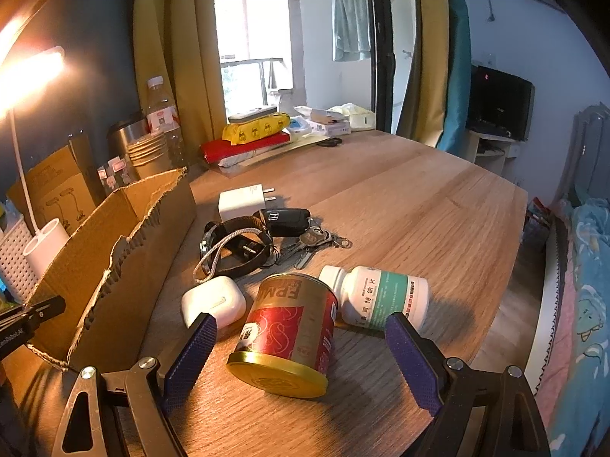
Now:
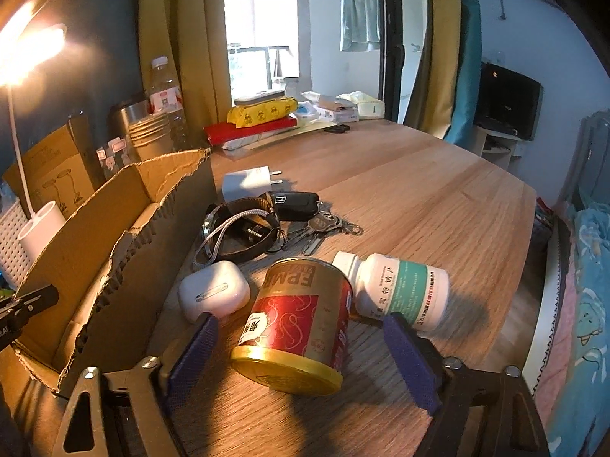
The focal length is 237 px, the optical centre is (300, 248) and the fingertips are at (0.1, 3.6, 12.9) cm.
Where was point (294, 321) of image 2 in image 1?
[281, 329]
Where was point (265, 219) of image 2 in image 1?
[258, 236]
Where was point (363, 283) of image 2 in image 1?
[347, 294]
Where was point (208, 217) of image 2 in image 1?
[206, 236]
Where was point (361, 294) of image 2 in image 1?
[345, 304]
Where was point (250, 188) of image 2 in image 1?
[245, 207]
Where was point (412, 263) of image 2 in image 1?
[394, 274]
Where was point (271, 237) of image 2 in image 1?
[264, 254]
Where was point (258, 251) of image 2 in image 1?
[253, 266]
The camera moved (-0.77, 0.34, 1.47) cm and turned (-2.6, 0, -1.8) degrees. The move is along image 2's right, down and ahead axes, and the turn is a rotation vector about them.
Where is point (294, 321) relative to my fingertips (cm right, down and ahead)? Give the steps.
In image 1: (281, 329)
Lens distortion: too large to triangulate
Estimated depth ≈ 10.0 cm
Right of the camera = (x − centre x) × depth ÷ focal length = (294 − 300) × 10.0 ÷ 237 = -0.3 cm
Down from the camera = (y − centre y) × depth ÷ focal length = (321 − 248) × 10.0 ÷ 237 = 3.1 cm
From the fingertips = (right, down, depth) − fingertips = (-0.3, 3.1, 10.0) − (0.1, 3.6, 12.9) = (-0.4, -0.5, -2.9) cm
Between the fingers? maybe
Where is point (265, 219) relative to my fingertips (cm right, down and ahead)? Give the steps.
In image 1: (258, 236)
Lens distortion: small
Without the rotation = (258, 236) rotated by (2.6, 0, 1.8) degrees = (258, 224)
Parallax in x = 258 − 265 = -7 px, too small to triangulate
Estimated depth ≈ 19.1 cm
Right of the camera = (x − centre x) × depth ÷ focal length = (265 − 300) × 19.1 ÷ 237 = -2.8 cm
Down from the camera = (y − centre y) × depth ÷ focal length = (219 − 248) × 19.1 ÷ 237 = -2.3 cm
From the fingertips = (right, down, depth) − fingertips = (-2.8, -2.3, 19.1) − (0.1, 3.6, 12.9) = (-2.9, -5.9, 6.2) cm
Between the fingers? no
